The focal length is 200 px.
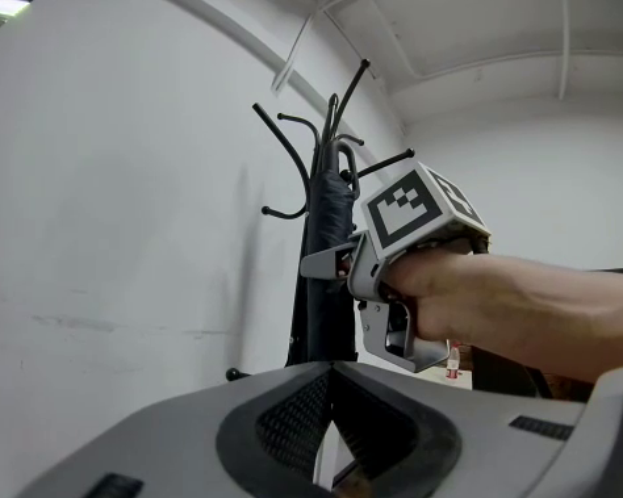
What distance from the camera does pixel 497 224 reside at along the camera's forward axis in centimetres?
120.0

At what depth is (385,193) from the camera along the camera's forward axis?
15.8 centimetres

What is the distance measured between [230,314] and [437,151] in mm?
2253

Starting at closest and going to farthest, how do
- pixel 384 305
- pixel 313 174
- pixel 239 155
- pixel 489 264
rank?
pixel 489 264, pixel 384 305, pixel 313 174, pixel 239 155

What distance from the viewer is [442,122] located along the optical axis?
173.0 centimetres

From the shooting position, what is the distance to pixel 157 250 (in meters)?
0.453

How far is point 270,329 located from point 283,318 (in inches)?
2.59

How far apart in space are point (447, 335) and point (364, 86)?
204.5cm

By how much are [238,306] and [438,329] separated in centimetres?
58.7

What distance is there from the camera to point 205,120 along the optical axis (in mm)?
565

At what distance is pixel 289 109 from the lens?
854 mm

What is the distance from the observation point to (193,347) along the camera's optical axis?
1.575ft

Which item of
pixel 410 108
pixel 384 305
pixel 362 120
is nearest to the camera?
pixel 384 305

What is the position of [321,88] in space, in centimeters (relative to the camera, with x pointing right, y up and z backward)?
(3.8, 91.7, -96.6)

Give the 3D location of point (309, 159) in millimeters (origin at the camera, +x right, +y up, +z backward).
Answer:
(-14, 428, -910)

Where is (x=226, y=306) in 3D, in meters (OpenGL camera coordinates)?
(-0.260, -0.173, -0.572)

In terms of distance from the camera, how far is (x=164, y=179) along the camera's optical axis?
47.7 centimetres

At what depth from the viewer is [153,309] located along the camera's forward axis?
16.77 inches

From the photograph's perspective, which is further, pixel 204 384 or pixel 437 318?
pixel 204 384

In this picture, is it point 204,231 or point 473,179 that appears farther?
point 473,179

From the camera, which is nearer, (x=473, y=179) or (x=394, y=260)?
(x=394, y=260)

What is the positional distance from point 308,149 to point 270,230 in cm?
47.7

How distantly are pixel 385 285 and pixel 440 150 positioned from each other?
2.229 meters
